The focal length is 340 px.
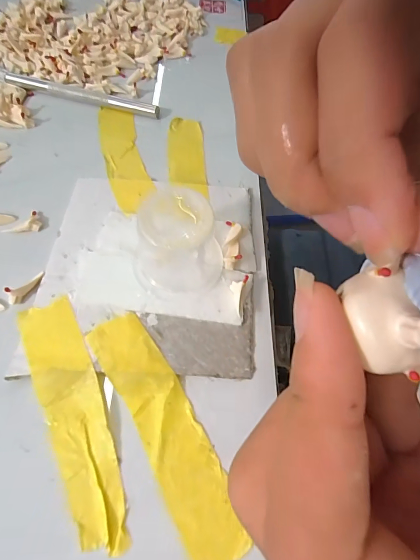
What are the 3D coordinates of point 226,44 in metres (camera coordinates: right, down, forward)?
(0.013, -0.181, 0.228)

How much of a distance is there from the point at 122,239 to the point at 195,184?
1.92 inches

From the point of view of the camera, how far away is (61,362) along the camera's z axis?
0.14 metres

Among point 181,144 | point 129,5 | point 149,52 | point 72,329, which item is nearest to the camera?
point 72,329

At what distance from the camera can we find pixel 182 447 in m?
0.13

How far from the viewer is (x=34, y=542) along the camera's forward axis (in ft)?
0.41

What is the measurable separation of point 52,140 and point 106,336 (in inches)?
4.76

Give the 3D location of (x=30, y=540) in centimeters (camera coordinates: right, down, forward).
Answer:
(-5.3, 7.5, 12.5)

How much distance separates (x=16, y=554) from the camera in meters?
0.12

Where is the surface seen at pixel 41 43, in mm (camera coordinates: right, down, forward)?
(-115, -163, 211)

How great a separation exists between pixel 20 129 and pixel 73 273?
102 millimetres

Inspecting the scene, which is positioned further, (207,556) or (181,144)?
(181,144)

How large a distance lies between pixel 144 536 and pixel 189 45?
0.887 feet

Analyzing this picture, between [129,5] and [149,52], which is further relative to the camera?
[129,5]

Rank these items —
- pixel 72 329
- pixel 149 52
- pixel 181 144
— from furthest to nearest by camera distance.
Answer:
pixel 149 52, pixel 181 144, pixel 72 329

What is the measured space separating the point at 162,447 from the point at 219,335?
0.139 ft

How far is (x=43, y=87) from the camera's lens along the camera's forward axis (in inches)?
7.73

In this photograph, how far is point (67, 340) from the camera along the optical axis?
0.14 m

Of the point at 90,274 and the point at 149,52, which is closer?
the point at 90,274

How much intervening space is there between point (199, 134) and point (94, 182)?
2.61 inches

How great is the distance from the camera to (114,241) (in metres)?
0.16

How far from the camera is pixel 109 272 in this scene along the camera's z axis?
0.15m

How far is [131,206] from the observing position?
0.17m
